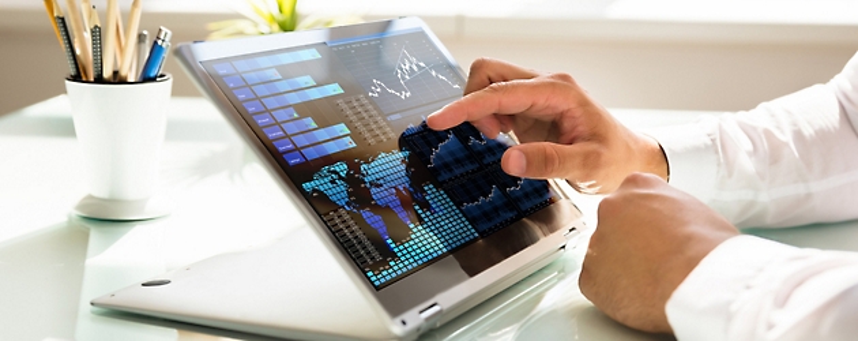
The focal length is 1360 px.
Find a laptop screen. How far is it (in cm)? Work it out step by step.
Location: (379, 146)
Opposite edges: (218, 59), (496, 231)
Span in the image = sqrt((496 - 218)**2 + (231 - 59)**2) = 327 px
Real span ~ 24.6 cm
Distance = focal length * real span / span in the image = 1360 * 24.6 / 327 = 102.3 cm
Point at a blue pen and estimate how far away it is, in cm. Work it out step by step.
Location: (157, 55)
Opposite edges: (146, 81), (166, 29)
Span in the image = sqrt((166 - 146)**2 + (81 - 29)**2) = 56 px
Real span ~ 4.8 cm
Distance = focal length * real span / span in the image = 1360 * 4.8 / 56 = 116.6 cm
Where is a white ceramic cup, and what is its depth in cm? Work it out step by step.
Location: (120, 143)
Opposite edges: (119, 218), (121, 83)
Span in the image = sqrt((121 - 119)**2 + (218 - 83)**2) = 135 px
Real span ~ 11.6 cm
Distance = focal length * real span / span in the image = 1360 * 11.6 / 135 = 116.9 cm
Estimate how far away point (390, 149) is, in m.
1.03
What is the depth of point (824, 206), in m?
1.22
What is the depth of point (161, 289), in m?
1.00
